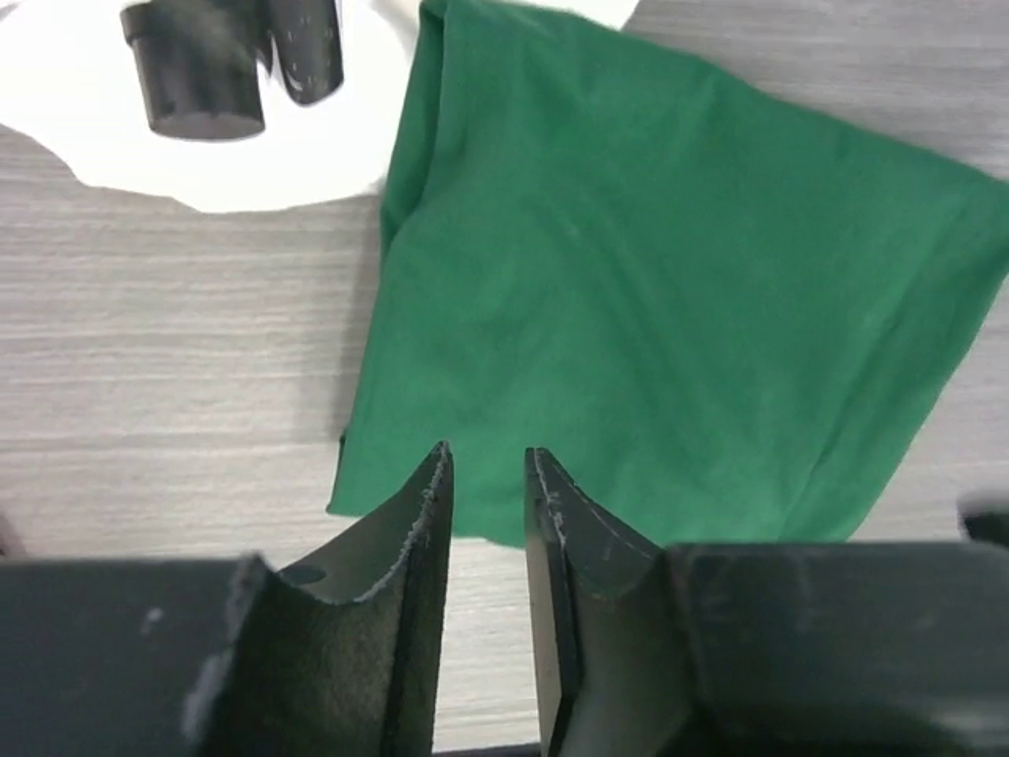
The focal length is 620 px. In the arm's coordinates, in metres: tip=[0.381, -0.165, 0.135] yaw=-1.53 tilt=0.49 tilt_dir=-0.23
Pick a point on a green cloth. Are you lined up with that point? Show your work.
Green cloth: pixel (685, 283)
Spot straight below the gripper: (456, 322)
Error right in the image ~ 0.094 m
Error up in the image ~ 0.013 m
Image right, in the arm's axes = (cos(yaw), sin(yaw)) = (cos(-1.53), sin(-1.53)) = (0.041, -0.999)
Image up, in the arm's axes = (-sin(yaw), cos(yaw)) = (0.999, 0.041)
Move = error right * image right + error up * image up = 0.094 * (0.041, -0.999) + 0.013 * (0.999, 0.041) = (0.017, -0.093) m
Target = tip + move = (0.381, -0.165) + (0.017, -0.093) = (0.398, -0.258) m
Length of the move = sqrt(0.017**2 + (-0.093)**2) = 0.095 m
Lined up (within 0.02 m)? 0.095 >= 0.02, so no
